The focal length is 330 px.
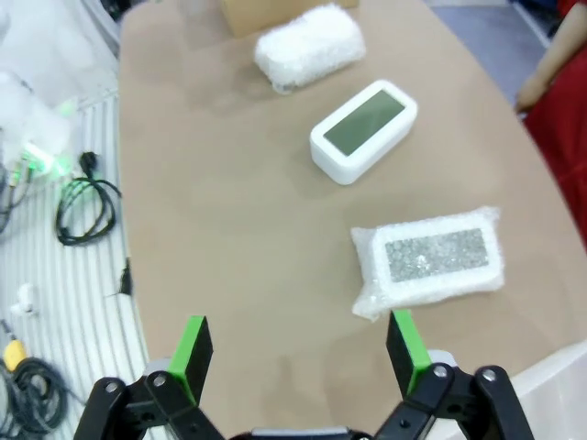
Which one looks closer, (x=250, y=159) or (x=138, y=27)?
(x=250, y=159)

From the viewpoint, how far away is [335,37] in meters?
0.407

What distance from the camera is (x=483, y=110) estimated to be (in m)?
0.427

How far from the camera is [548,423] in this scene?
277mm

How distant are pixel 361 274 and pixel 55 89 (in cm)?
190.3

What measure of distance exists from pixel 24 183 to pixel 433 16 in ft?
3.007

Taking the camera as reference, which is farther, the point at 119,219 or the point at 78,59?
the point at 78,59

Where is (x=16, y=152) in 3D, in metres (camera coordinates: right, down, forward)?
(-0.599, -0.161, 0.527)

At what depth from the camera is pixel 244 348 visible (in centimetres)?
34.9

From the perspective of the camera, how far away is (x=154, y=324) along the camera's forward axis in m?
0.365

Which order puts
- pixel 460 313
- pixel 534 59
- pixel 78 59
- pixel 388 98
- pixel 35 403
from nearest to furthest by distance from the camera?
pixel 460 313
pixel 388 98
pixel 35 403
pixel 78 59
pixel 534 59

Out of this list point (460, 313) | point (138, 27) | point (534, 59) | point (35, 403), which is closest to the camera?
point (460, 313)

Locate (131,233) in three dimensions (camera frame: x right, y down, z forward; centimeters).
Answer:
(-21.4, 0.8, 40.6)

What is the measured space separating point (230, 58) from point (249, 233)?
0.305m

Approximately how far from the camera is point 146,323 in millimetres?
366

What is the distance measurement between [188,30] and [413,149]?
1.512ft

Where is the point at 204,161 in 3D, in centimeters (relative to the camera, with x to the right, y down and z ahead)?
(-11.9, -8.7, 43.0)

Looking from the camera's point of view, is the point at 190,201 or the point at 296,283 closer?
the point at 296,283

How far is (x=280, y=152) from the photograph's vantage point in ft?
1.394

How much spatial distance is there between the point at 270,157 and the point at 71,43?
5.179 ft

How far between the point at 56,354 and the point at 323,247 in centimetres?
53.8

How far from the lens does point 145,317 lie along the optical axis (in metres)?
0.369

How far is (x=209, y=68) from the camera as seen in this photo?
0.489 m
